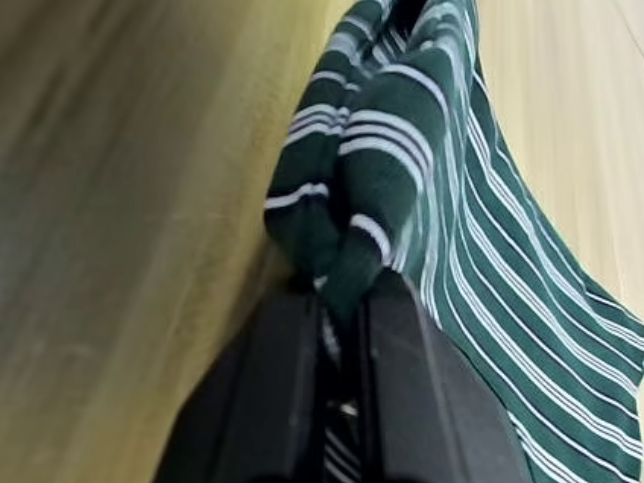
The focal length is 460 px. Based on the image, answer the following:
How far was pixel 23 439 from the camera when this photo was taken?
0.10 metres

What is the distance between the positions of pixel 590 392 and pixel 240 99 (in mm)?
225

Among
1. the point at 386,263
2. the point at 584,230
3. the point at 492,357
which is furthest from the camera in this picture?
the point at 584,230

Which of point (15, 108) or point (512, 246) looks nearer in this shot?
point (15, 108)

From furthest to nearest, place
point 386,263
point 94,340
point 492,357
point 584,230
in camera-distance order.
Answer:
point 584,230 → point 492,357 → point 94,340 → point 386,263

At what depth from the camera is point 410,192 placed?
0.09m

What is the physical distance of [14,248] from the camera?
105 millimetres

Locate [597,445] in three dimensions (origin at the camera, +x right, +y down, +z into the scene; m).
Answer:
(0.134, 0.100, 0.233)

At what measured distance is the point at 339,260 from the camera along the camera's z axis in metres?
0.08

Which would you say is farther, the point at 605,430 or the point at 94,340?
the point at 605,430

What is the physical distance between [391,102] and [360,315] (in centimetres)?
4.7

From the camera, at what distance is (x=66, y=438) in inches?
4.02

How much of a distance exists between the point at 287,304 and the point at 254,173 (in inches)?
3.38

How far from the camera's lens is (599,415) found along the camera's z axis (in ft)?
0.80

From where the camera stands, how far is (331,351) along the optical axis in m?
0.08

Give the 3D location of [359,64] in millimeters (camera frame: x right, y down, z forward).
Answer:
(10, -49, 127)

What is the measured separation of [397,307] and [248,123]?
0.10 meters

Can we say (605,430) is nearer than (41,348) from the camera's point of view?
No

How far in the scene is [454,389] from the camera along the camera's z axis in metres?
0.07

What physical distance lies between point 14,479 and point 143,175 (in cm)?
7.7

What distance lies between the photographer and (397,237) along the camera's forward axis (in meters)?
0.08

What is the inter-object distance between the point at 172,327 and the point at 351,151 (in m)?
0.07

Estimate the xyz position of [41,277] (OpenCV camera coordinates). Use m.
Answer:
(-0.067, 0.008, 0.107)
